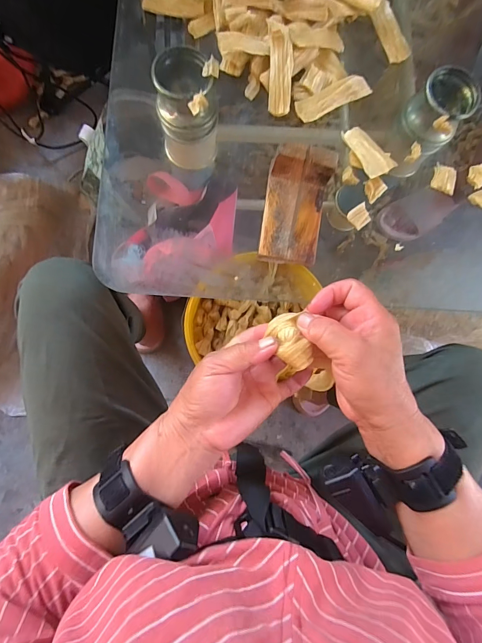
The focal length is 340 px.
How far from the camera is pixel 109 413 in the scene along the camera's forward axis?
35.3cm

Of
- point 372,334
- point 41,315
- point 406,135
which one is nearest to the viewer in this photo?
point 372,334

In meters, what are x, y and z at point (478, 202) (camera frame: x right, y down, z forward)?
(0.279, -0.140, 0.404)

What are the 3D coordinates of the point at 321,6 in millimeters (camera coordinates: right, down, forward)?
(93, -367, 400)

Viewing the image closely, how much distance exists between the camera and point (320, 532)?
0.312m

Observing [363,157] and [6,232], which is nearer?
[363,157]

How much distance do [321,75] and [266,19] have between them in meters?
0.092

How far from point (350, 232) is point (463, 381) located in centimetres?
54.1

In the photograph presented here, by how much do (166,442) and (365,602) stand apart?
0.585ft

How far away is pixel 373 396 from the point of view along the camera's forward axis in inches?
9.49

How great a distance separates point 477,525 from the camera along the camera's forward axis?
245 mm

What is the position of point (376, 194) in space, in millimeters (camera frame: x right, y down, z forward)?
(155, -145, 393)

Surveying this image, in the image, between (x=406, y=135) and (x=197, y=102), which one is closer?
(x=197, y=102)

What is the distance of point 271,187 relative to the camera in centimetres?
37.1

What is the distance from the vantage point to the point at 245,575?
0.234 meters

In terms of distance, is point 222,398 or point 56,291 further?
point 56,291

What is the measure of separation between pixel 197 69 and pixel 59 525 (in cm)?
49.1

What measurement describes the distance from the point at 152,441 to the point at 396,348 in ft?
0.670

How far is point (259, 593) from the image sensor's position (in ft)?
0.741

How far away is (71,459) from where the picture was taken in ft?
1.131

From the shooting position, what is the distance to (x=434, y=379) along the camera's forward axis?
1.282ft

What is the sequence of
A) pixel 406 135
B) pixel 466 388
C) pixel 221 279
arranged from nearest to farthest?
pixel 466 388, pixel 406 135, pixel 221 279

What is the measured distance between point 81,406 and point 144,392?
0.220ft
